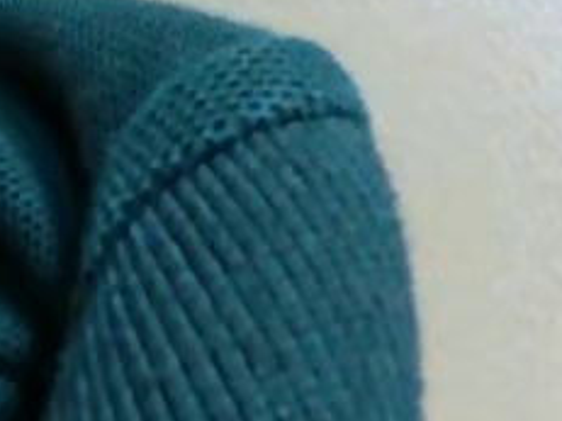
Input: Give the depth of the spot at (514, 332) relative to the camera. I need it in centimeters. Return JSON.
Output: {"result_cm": 25.3}
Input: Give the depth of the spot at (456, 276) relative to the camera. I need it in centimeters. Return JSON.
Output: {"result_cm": 25.0}
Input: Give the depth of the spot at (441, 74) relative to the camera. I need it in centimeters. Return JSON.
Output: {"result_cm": 23.1}
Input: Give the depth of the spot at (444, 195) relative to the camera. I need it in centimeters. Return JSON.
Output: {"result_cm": 24.2}
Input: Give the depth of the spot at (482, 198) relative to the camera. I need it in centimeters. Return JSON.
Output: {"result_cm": 24.1}
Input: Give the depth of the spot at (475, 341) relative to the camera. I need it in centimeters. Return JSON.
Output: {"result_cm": 25.6}
